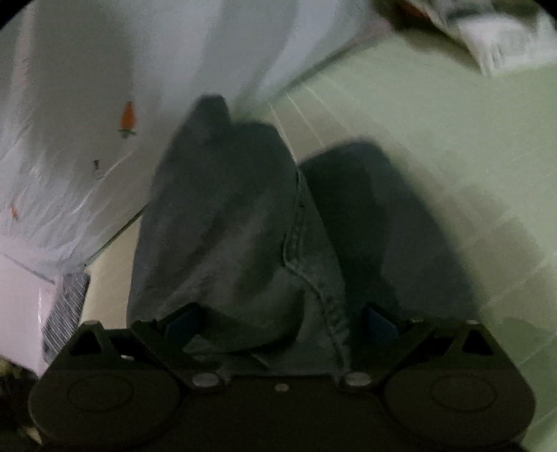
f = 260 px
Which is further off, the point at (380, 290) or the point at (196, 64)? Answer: The point at (196, 64).
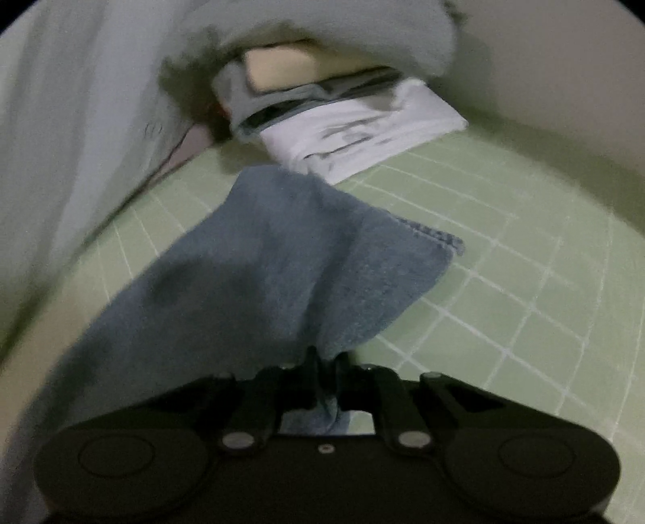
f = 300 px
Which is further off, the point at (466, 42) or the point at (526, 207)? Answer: The point at (466, 42).
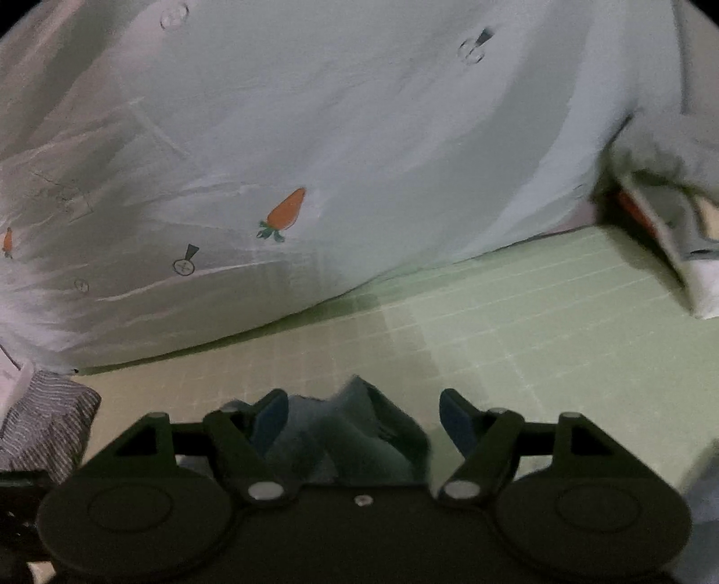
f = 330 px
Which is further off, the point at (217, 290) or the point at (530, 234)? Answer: The point at (530, 234).
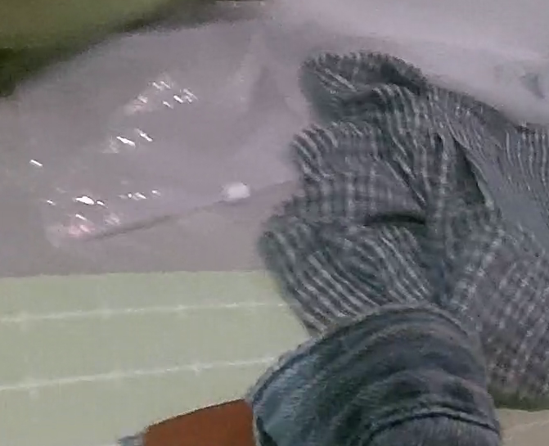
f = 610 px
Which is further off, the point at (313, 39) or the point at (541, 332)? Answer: The point at (313, 39).
